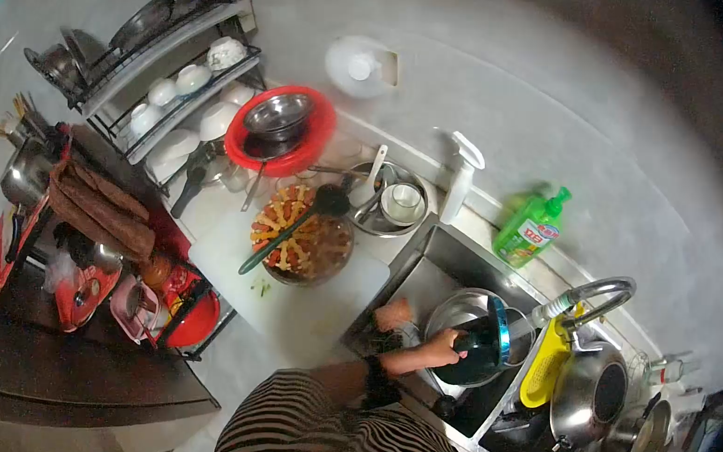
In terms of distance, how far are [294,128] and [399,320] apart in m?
0.610

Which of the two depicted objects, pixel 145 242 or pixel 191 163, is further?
pixel 191 163

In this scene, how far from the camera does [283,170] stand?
29.68 inches

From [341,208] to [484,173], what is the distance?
342 millimetres

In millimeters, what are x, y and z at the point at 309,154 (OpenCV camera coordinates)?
(-143, -198, 764)

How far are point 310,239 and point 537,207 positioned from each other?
51.4 centimetres

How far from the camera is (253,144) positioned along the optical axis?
2.438ft

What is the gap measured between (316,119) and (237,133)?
0.232 m

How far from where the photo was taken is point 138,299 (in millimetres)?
891

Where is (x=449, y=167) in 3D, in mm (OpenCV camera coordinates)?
(231, -150, 709)

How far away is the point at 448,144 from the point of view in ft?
2.121

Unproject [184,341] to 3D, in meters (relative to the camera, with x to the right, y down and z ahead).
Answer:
(-0.834, 0.559, 1.101)

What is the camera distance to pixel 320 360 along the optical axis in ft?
1.881

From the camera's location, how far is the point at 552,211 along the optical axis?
474mm

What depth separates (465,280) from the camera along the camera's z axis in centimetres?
78.8

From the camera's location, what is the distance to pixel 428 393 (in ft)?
2.314

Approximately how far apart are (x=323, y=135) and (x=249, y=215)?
1.006 ft

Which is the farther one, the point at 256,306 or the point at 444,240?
the point at 444,240

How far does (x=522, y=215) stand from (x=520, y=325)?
0.239 meters

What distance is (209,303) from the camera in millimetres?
1183
